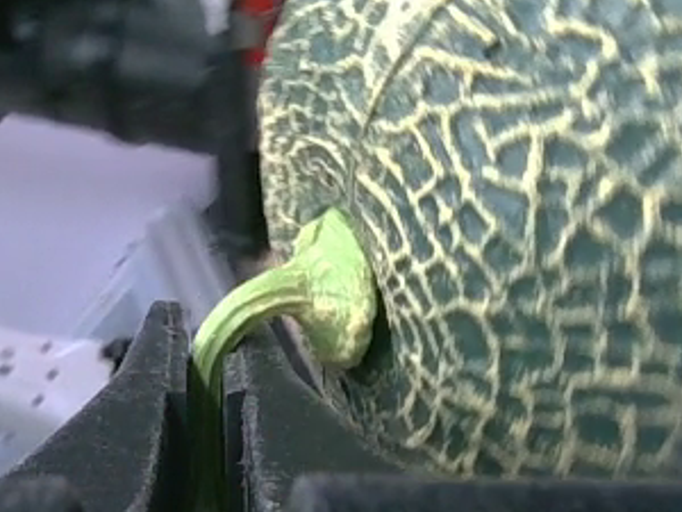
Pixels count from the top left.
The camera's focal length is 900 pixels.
deeper object, the surface at (194,135) vs the surface at (85,488): the surface at (194,135)
measured distance the surface at (633,237) to the surface at (85,488): 0.06 meters
the surface at (39,226) camera distance: 0.82 meters
the surface at (462,465) observed depth: 0.11 meters
camera range to the surface at (633,237): 0.10 meters
the surface at (414,326) distance to camera: 0.11 meters
camera-to-surface at (637,3) distance: 0.10 meters
